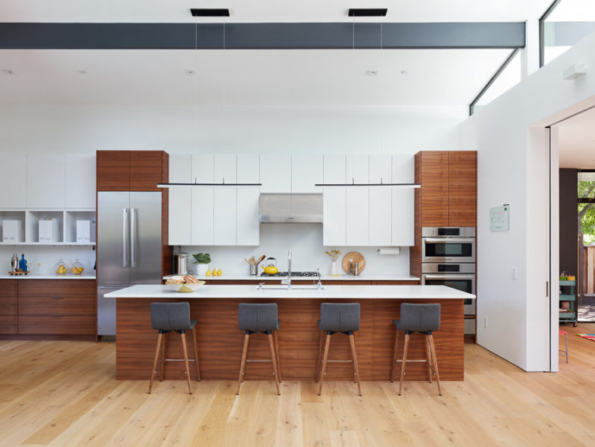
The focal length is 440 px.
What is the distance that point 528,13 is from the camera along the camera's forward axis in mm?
4362

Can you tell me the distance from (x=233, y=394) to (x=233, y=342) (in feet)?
1.78

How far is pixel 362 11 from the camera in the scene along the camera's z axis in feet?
13.9

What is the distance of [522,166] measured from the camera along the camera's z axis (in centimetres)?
451

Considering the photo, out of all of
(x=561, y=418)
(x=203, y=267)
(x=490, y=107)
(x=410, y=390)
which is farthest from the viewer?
(x=203, y=267)

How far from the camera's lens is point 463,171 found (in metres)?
5.78

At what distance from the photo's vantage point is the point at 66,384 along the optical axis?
4.24 metres

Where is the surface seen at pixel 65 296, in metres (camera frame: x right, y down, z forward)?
(-3.09, 0.97, 6.01)

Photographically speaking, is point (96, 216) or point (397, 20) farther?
point (96, 216)

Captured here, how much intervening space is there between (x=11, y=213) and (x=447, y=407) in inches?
250

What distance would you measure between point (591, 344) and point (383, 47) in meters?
4.59

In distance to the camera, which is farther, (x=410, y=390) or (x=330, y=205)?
(x=330, y=205)

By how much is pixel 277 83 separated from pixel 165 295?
3076mm

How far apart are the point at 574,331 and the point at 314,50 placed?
542 cm

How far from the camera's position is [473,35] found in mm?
4539

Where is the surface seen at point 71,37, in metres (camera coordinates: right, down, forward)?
(-2.31, -1.90, 4.60)

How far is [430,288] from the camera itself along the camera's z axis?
4.63 meters

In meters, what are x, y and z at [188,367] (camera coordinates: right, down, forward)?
(-1.02, 1.35, 4.21)

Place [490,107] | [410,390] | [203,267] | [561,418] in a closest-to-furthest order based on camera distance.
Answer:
[561,418], [410,390], [490,107], [203,267]

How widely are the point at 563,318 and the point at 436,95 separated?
156 inches

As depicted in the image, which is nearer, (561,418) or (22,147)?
(561,418)

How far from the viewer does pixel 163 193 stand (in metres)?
6.06

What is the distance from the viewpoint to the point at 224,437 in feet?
10.1
